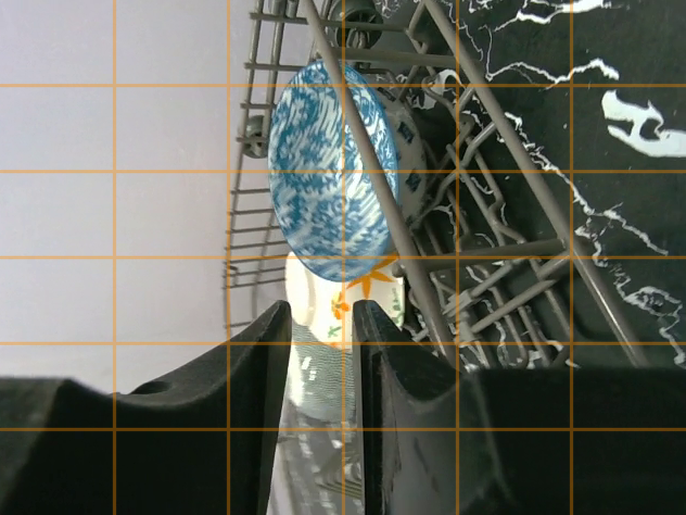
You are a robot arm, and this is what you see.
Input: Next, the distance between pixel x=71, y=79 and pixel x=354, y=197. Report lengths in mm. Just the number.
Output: 249
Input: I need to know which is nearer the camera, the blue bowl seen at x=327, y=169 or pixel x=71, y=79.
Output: blue bowl seen at x=327, y=169
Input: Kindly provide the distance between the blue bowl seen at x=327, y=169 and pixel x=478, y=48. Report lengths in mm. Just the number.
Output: 120
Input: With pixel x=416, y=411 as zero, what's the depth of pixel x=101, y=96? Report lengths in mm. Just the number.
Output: 288
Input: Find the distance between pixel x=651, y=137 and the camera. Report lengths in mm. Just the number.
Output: 135
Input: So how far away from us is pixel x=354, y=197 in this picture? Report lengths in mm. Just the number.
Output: 282
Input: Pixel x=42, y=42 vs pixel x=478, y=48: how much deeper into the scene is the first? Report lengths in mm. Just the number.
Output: 113
